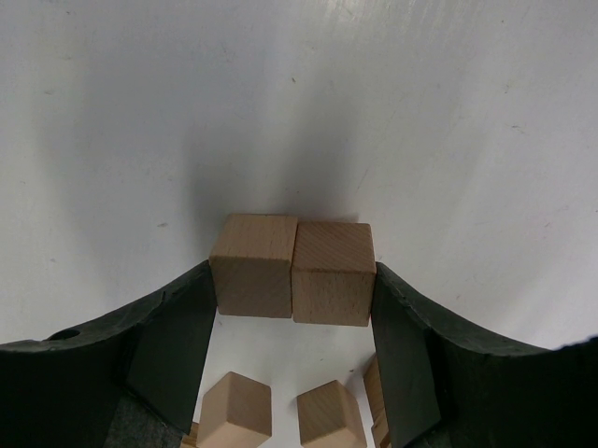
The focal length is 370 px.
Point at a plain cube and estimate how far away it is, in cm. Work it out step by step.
Location: (252, 252)
Edges: (248, 316), (254, 215)
Apparent size = sqrt((254 - 248)^2 + (316 - 215)^2) = 101 px
Actual size ≈ 4.0 cm
Distance = focal length * actual size / apparent size = 370 * 4.0 / 101 = 14.7 cm
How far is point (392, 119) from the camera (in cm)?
13.8
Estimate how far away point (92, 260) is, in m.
0.16
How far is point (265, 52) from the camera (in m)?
0.12
